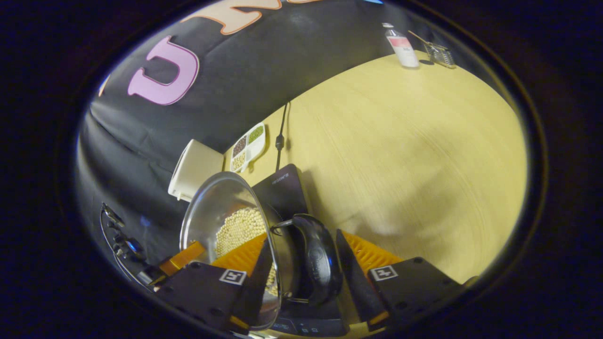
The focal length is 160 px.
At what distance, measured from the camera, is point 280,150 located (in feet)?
1.041

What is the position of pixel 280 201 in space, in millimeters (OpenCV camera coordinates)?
(-31, 46, 211)

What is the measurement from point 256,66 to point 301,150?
318 millimetres

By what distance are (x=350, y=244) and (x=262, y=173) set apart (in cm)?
28.7

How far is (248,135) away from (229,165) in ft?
0.444

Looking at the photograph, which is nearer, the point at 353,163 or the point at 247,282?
the point at 247,282

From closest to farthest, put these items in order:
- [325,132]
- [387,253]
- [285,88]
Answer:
[387,253] → [325,132] → [285,88]

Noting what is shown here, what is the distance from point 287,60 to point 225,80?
0.193 metres

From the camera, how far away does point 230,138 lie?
51.1cm

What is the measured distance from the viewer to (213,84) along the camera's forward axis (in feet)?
1.025

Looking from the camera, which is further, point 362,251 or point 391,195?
point 391,195

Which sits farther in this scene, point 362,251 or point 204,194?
point 204,194

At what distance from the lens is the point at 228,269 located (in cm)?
6.7

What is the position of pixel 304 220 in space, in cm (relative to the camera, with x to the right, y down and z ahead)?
(0.2, 4.4, 11.9)

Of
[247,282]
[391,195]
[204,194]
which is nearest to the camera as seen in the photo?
[247,282]

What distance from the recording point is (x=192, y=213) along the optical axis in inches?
9.28

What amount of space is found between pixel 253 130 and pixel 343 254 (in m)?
0.477

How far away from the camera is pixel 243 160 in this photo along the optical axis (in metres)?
0.408

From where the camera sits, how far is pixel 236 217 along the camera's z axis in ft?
0.730

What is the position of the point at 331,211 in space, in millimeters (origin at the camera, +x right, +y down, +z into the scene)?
(46, 66, 219)

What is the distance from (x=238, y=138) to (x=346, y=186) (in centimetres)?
46.3

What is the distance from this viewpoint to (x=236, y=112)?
42.6 cm

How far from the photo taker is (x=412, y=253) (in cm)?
12.2
